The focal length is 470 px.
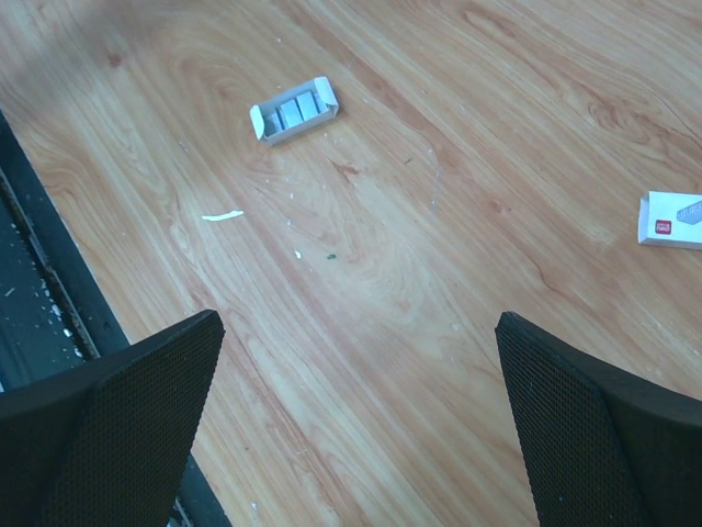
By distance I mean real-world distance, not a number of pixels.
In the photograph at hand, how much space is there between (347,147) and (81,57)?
0.293 meters

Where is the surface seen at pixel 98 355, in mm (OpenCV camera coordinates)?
(-189, 68, 362)

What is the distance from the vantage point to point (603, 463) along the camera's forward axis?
79 millimetres

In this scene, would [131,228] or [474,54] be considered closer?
[474,54]

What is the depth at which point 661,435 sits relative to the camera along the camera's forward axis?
0.062 metres

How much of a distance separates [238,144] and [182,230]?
80 millimetres

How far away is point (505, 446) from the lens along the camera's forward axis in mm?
270

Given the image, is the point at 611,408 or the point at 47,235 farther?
the point at 47,235

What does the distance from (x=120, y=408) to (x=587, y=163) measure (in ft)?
1.003

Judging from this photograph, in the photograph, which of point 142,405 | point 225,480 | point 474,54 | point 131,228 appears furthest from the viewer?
point 131,228

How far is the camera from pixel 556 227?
29.7 centimetres

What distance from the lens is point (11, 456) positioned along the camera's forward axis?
2.68 inches

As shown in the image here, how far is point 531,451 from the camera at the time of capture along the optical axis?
11.6 centimetres

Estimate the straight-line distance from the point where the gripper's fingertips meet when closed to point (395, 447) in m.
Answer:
0.167

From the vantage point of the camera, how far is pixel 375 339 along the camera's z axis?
0.307 meters

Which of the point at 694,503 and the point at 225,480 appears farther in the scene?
the point at 225,480

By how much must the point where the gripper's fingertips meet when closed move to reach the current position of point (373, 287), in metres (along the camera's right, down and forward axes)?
(0.013, -0.003, 0.168)

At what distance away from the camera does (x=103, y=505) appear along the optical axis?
0.090 meters

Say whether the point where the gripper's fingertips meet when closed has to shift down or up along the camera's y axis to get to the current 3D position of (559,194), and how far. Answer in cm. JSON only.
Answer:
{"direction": "up", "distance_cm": 6.4}

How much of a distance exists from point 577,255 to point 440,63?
0.177 meters

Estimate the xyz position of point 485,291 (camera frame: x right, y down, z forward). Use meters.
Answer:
(0.086, 0.018, 0.298)

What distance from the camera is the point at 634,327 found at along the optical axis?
269mm

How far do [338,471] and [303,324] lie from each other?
9.5 centimetres

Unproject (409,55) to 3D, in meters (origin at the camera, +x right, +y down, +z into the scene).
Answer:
(0.046, -0.162, 0.363)

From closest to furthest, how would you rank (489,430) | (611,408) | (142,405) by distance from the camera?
(611,408)
(142,405)
(489,430)

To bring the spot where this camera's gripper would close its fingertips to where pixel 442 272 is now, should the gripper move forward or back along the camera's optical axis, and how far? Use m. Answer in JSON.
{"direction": "forward", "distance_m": 0.159}
